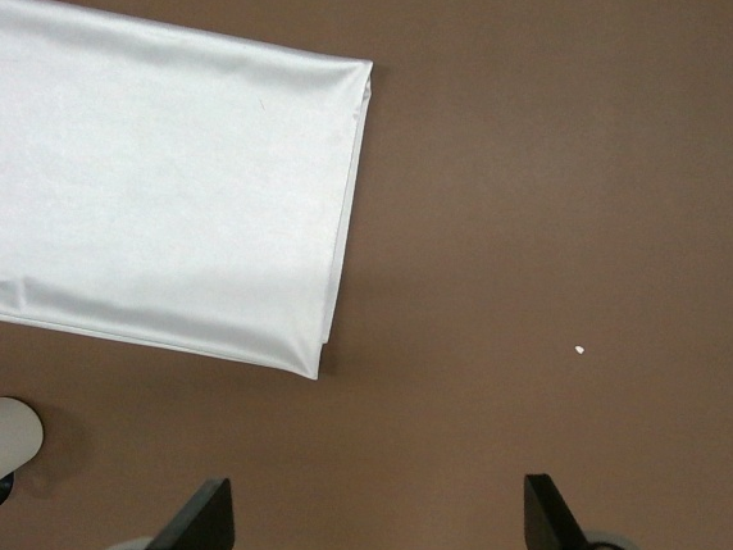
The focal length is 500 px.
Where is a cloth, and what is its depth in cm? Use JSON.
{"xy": [167, 183], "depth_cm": 54.3}
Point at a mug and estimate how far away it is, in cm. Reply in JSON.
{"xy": [16, 435], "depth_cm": 55.0}
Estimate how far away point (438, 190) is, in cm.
54.8
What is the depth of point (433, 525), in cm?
61.0
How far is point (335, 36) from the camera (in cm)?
52.2
